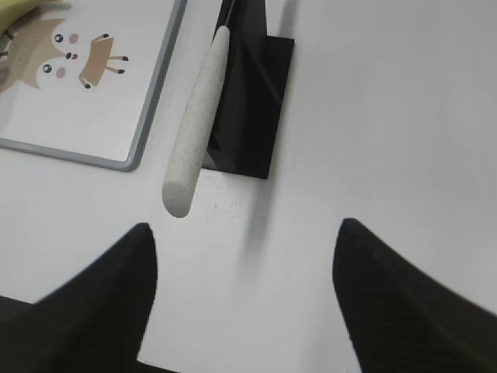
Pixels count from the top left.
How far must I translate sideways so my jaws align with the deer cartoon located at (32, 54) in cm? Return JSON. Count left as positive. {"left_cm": 23.2}
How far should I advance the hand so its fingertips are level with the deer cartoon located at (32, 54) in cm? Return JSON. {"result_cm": 35.2}
